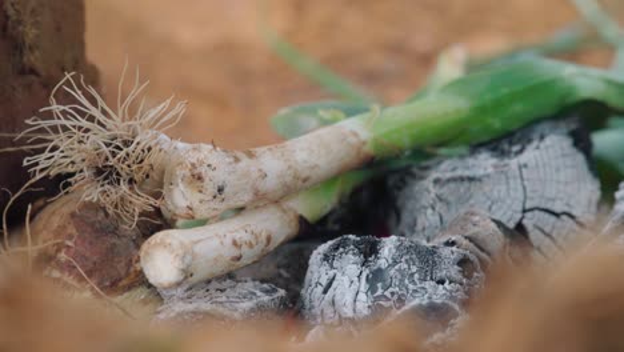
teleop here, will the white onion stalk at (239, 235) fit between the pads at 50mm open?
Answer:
Yes
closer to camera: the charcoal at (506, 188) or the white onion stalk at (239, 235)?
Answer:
white onion stalk
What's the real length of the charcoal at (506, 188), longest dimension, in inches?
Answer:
4.0
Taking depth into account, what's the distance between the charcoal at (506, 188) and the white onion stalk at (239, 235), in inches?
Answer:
6.3
